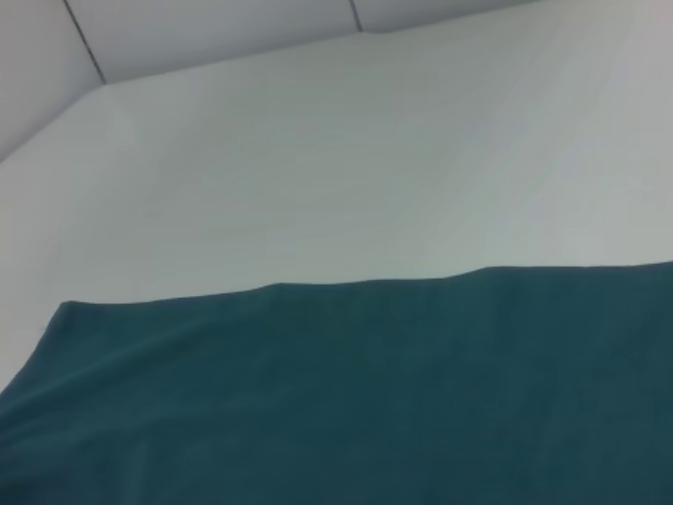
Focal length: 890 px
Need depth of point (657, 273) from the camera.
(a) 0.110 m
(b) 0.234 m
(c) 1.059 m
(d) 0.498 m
d

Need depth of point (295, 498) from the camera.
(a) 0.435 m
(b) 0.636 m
a

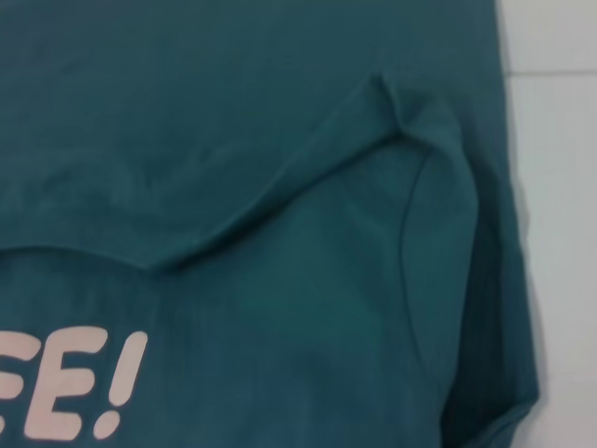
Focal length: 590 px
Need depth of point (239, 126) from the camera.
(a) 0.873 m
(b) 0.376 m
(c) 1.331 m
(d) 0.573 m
b

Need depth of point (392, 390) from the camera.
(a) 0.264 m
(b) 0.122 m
a

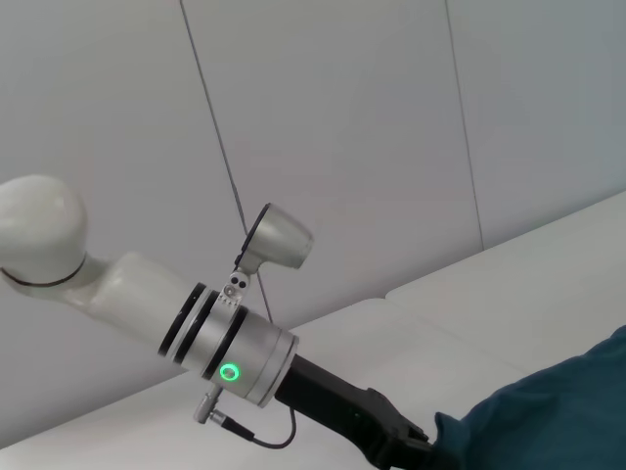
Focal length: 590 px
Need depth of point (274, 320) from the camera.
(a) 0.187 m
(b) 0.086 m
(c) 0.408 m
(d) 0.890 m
d

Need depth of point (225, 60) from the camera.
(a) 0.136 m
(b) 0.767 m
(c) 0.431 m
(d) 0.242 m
b

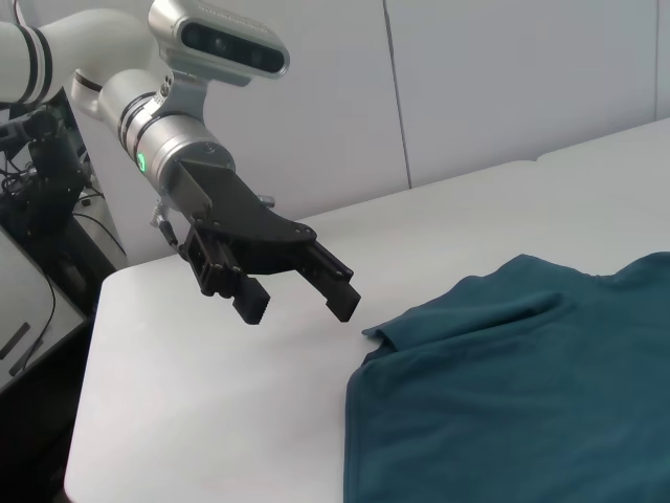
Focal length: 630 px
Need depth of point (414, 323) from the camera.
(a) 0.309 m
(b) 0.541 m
b

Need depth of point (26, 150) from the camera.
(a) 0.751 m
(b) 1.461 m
b

